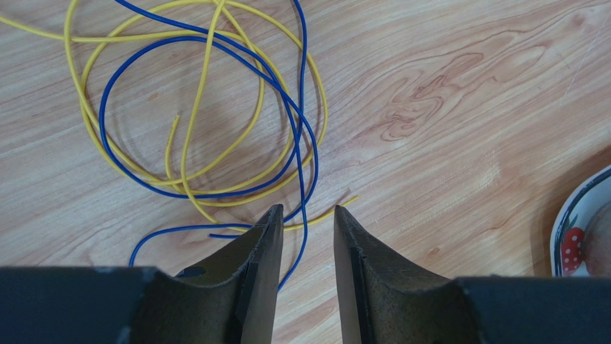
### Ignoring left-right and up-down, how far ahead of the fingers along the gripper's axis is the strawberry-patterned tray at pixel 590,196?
64mm

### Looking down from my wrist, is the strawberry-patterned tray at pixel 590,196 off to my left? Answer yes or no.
no

